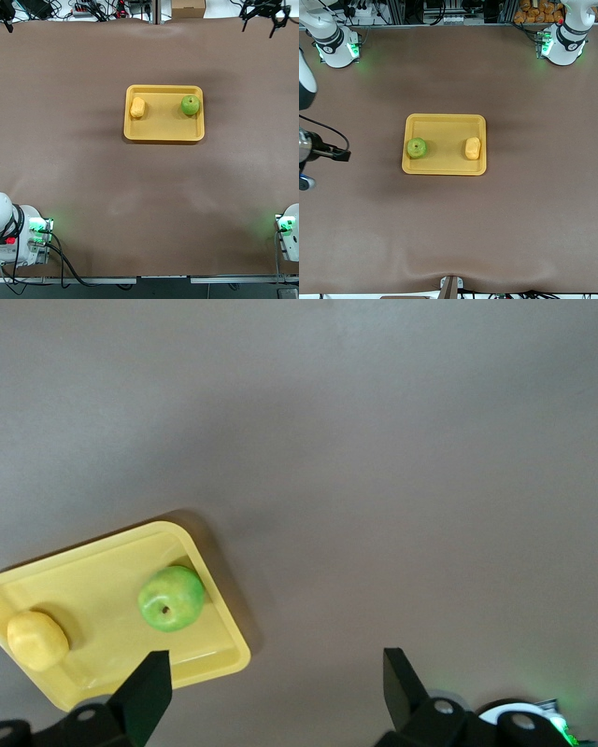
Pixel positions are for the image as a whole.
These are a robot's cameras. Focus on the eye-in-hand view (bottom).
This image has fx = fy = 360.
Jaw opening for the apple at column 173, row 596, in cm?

Approx. 8.2 cm.

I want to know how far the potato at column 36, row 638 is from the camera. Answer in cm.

Approx. 48.9 cm.

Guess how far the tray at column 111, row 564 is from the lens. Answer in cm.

Approx. 49.4 cm.

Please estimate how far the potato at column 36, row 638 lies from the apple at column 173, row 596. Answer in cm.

Approx. 22.0 cm.

